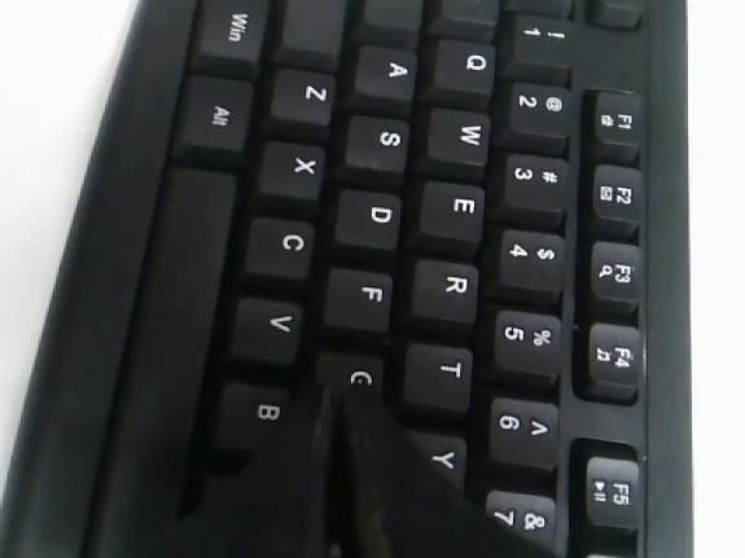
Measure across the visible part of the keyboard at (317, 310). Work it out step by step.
Actual span ≈ 14.3 cm
Edges: (49, 310), (687, 310)
Span in pixels = 687 − 49 = 638 px
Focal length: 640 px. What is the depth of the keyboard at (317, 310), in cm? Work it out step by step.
Distance from the camera = focal length × actual span / span in pixels = 640 × 14.3 / 638 = 14.3 cm
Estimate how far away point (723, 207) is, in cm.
17.0
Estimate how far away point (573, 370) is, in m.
0.140
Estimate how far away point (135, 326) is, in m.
0.138
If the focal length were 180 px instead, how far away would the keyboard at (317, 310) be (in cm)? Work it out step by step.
Distance from the camera = focal length × actual span / span in pixels = 180 × 14.3 / 638 = 4.0 cm
